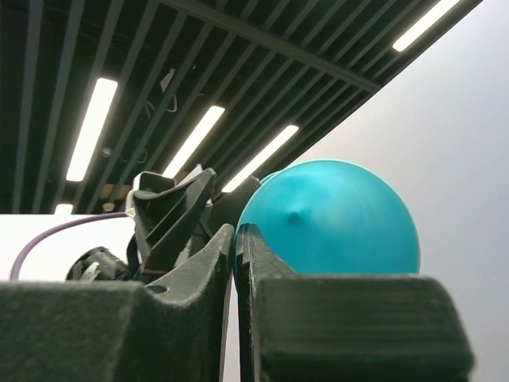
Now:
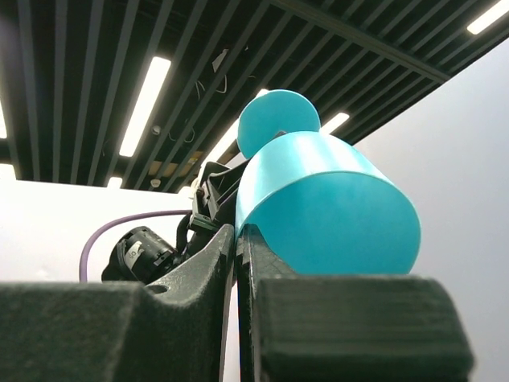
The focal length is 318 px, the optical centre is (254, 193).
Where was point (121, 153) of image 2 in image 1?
[68, 178]
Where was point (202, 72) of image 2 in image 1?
[150, 92]
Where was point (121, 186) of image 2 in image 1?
[72, 213]
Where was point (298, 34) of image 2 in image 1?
[243, 53]
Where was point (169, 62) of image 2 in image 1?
[115, 83]
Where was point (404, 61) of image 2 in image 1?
[342, 75]
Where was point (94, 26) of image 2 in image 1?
[31, 48]
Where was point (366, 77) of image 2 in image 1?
[310, 91]
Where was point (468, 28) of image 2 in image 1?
[394, 46]
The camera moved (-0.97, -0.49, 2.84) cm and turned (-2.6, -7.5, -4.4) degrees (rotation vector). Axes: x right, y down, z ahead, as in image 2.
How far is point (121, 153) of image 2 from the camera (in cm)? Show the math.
Match in image 1: (68, 178)
Lens distortion: small
Corrected for the turn = (68, 178) rotated by (2.6, 7.5, 4.4) degrees = (122, 153)
Disparity in x = 122 − 121 = 1 px, too small to triangulate
Depth by eye ≈ 273.2 cm
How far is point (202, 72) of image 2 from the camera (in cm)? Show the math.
Match in image 1: (150, 92)
Lens distortion: small
Corrected for the turn = (150, 92) rotated by (2.6, 7.5, 4.4) degrees = (201, 73)
Disparity in x = 201 − 202 = -1 px, too small to triangulate
Depth by eye ≈ 210.9 cm
